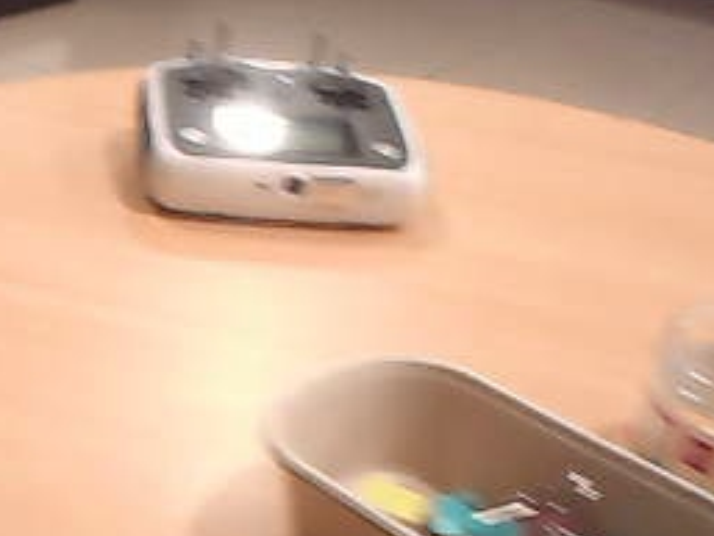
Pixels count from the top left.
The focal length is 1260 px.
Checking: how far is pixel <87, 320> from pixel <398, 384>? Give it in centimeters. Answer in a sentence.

That's roughly 18.0 cm.

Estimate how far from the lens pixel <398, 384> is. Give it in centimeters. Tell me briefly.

Around 52.1 cm.

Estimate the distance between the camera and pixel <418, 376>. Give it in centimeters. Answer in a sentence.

The camera is 52.3 cm from pixel <418, 376>.

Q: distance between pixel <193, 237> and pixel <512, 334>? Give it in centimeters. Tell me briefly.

Straight line: 18.9 cm.

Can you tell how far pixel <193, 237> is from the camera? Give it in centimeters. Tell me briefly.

Close to 72.4 cm.

